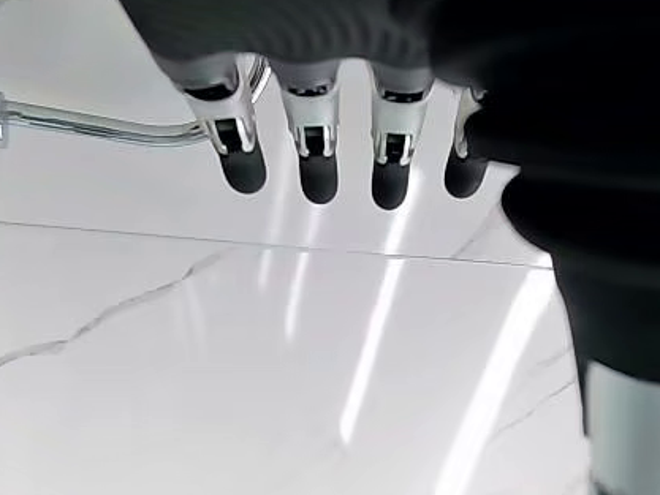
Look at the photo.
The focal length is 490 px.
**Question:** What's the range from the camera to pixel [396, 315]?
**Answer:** 77.0cm

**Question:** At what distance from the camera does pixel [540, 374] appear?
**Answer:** 97.0cm

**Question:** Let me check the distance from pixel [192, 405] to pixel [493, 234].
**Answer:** 52.2cm

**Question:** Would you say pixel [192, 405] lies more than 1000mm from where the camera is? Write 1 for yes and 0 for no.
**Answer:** 0

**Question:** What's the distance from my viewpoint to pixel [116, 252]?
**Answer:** 59.6cm

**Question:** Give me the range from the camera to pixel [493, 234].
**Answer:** 77.3cm

